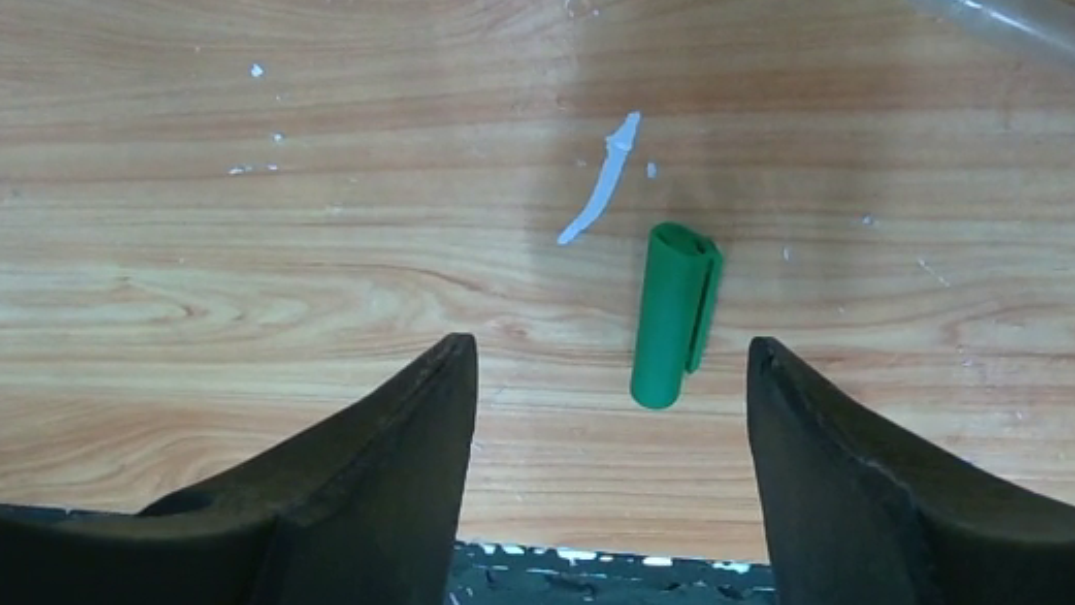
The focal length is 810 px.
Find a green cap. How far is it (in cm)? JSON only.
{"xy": [675, 312], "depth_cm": 15.8}
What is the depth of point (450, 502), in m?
0.12
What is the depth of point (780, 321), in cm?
16.5
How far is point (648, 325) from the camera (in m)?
0.16
